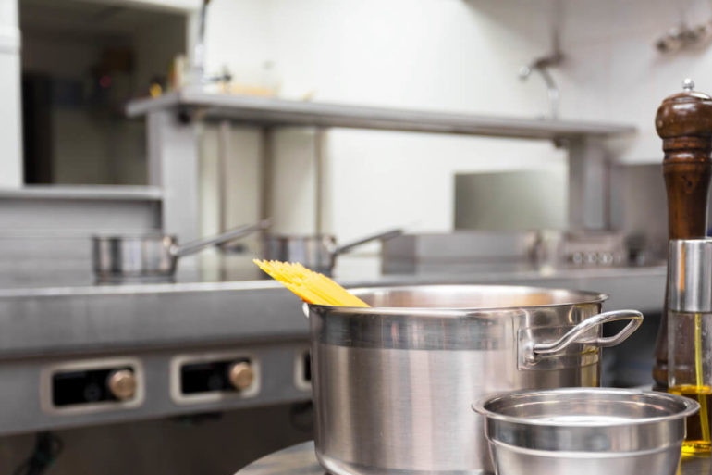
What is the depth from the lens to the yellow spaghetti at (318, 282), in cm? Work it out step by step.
Opposite edges: (255, 259), (361, 308)
Real span across the view ≈ 9.6 cm
Span in pixels = √((361 − 255)² + (308 − 259)²) = 117 px
Focal length ≈ 930 px
Distance from the camera = focal length × real span / span in pixels = 930 × 9.6 / 117 = 76.3 cm
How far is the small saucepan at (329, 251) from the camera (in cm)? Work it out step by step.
Opposite edges: (262, 238), (403, 233)
Real span across the view ≈ 36.0 cm
Span in pixels = √((403 − 262)² + (238 − 233)²) = 141 px
Distance from the camera = focal length × real span / span in pixels = 930 × 36.0 / 141 = 237.4 cm
